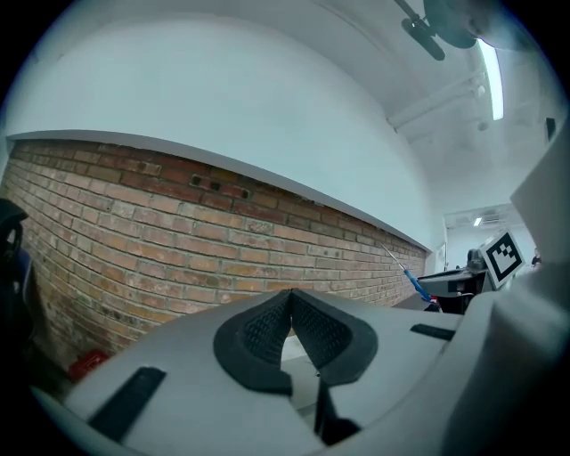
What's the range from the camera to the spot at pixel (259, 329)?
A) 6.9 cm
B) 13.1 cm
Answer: A
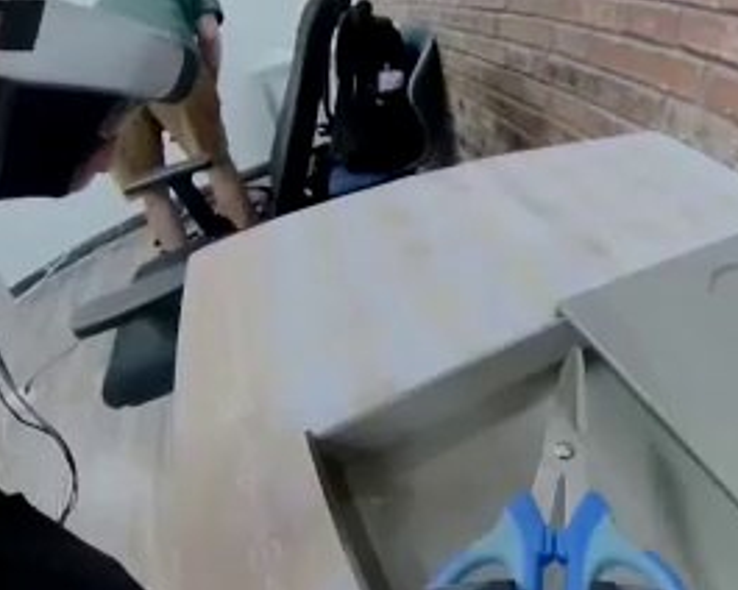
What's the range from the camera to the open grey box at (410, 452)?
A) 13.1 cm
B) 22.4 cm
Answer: B
